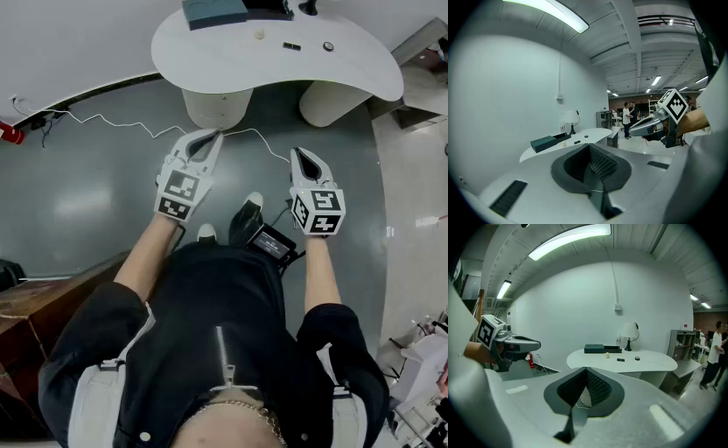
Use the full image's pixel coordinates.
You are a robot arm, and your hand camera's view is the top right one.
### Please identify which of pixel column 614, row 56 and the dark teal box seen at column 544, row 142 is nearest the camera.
the dark teal box seen at column 544, row 142

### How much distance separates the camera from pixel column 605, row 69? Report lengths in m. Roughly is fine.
approximately 2.24 m

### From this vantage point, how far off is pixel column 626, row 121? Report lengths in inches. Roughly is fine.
approximately 97 in

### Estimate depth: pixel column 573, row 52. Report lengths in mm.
approximately 1117 mm

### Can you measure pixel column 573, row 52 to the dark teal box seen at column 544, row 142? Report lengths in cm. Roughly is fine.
approximately 168 cm

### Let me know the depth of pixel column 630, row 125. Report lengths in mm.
approximately 2551 mm

